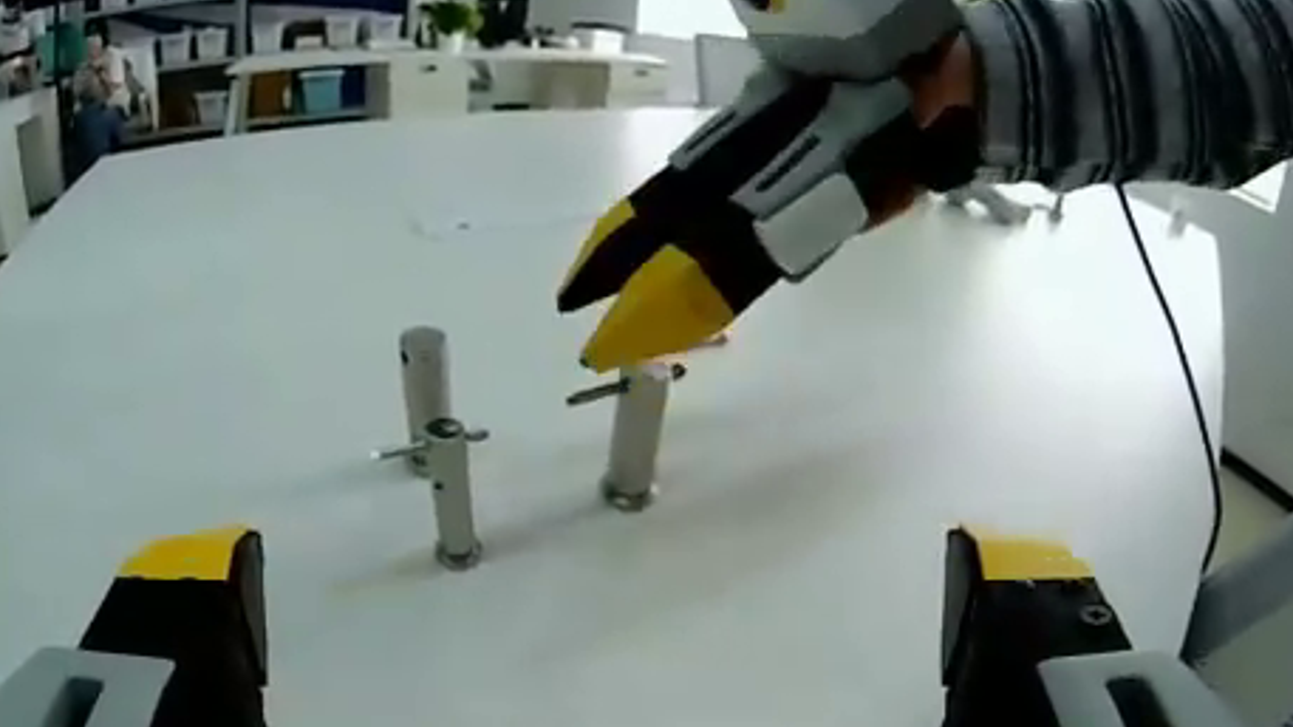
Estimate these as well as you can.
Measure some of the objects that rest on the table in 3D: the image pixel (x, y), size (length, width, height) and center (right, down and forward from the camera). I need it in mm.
1. metal cylinder: [445, 439]; [14, 9, 63]; [-65, 50, 195] mm

